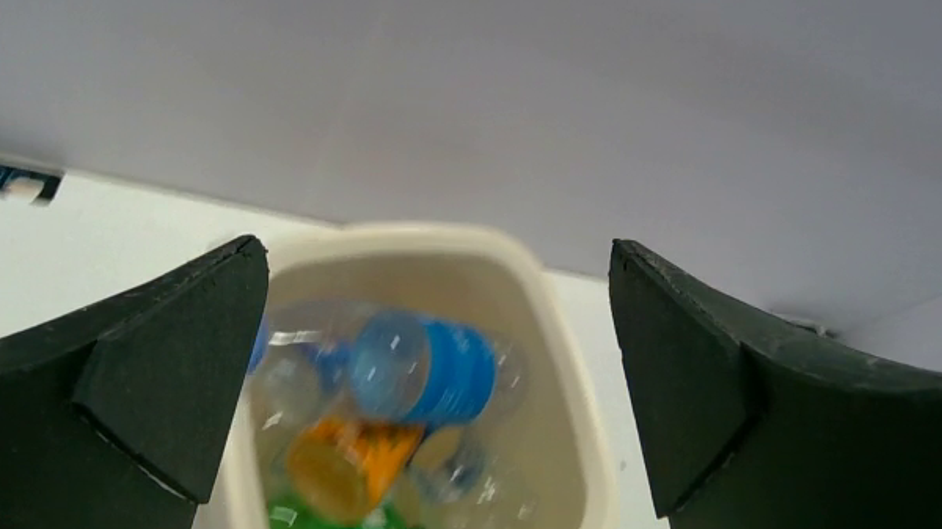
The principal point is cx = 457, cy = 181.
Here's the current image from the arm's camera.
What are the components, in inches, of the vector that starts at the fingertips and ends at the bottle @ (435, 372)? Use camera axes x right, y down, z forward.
-0.3, 3.5, 7.5
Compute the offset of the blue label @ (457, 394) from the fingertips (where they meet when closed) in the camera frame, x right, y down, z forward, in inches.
0.2, 4.1, 7.9
